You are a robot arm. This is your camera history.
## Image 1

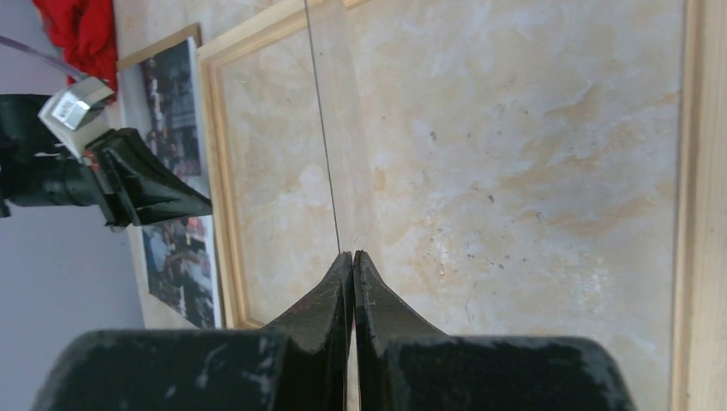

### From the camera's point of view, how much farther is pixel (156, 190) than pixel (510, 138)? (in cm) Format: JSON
{"value_cm": 19.1}

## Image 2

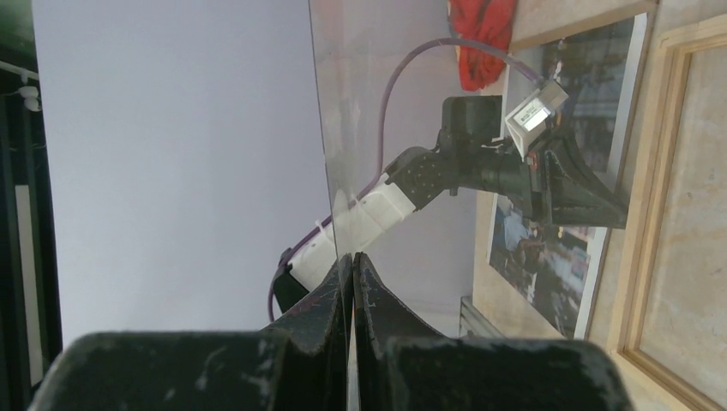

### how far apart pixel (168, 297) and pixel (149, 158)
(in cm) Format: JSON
{"value_cm": 31.4}

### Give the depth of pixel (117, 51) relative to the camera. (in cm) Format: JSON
{"value_cm": 75.7}

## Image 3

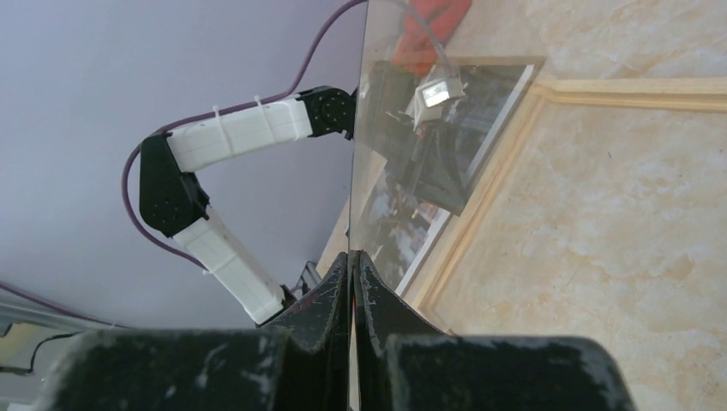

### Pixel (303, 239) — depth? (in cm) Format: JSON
{"value_cm": 94.1}

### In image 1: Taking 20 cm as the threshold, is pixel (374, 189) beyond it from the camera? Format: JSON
{"value": true}

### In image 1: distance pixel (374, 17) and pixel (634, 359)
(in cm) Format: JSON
{"value_cm": 26.2}

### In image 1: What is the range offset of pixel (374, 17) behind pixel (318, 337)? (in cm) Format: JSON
{"value_cm": 19.6}

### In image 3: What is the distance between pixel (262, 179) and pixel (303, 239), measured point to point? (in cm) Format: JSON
{"value_cm": 18.3}

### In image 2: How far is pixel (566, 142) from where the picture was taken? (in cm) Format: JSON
{"value_cm": 39.4}

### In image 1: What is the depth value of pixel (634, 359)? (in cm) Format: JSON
{"value_cm": 18.7}

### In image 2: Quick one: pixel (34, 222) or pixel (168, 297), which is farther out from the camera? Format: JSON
{"value": "pixel (34, 222)"}

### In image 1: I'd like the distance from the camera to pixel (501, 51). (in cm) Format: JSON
{"value_cm": 20.9}

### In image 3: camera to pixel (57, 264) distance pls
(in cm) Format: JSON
{"value_cm": 76.7}

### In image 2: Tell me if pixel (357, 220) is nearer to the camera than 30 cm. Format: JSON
{"value": false}

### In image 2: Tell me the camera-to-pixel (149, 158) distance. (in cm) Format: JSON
{"value_cm": 79.4}

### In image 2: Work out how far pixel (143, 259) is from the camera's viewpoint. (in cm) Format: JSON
{"value_cm": 82.2}

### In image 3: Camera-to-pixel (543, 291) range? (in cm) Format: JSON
{"value_cm": 35.7}

